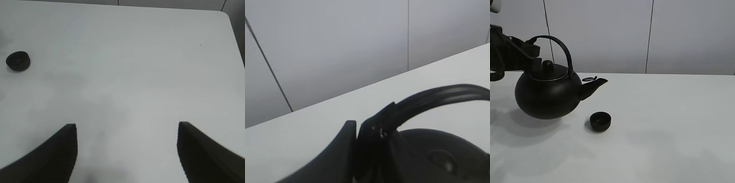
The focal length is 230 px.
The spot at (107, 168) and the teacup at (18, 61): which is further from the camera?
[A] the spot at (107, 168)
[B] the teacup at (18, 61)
[B] the teacup at (18, 61)
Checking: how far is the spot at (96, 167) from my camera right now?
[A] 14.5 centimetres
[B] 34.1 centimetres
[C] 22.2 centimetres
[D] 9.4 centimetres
[B] 34.1 centimetres
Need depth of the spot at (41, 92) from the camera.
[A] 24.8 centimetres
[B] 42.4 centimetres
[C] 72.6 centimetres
[B] 42.4 centimetres
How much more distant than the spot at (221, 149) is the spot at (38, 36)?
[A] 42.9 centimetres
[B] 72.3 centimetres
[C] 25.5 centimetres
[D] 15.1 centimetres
[A] 42.9 centimetres
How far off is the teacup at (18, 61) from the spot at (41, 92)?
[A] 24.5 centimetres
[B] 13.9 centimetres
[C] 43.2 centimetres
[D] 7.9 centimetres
[D] 7.9 centimetres
